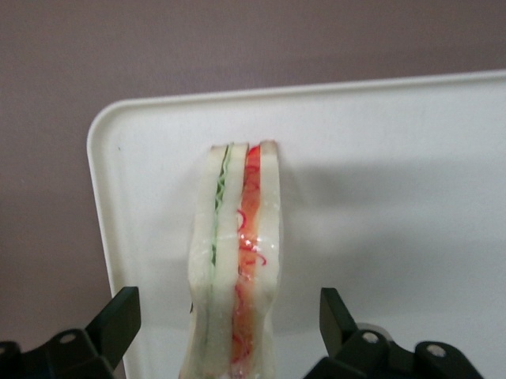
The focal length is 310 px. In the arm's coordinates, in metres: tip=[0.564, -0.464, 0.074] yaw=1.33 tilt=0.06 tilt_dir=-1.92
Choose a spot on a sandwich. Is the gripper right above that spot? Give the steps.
Sandwich: pixel (234, 261)
Going straight down, the gripper lands at: (232, 291)
Offset right in the image ≈ 0.002 m
Offset up in the image ≈ 0.020 m
Image right, in the arm's axes = (cos(yaw), sin(yaw)) = (cos(1.33), sin(1.33)) = (0.238, 0.971)
Image up, in the arm's axes = (-sin(yaw), cos(yaw)) = (-0.971, 0.238)
Move = offset right × image right + offset up × image up = 0.002 × (0.238, 0.971) + 0.020 × (-0.971, 0.238) = (-0.019, 0.007) m
Target = tip + move = (0.564, -0.464) + (-0.019, 0.007) = (0.545, -0.457) m
Distance to move = √((-0.019)² + 0.007²) = 0.02025 m
Lined up (within 0.02 m)? 0.02025 ≥ 0.02, so no
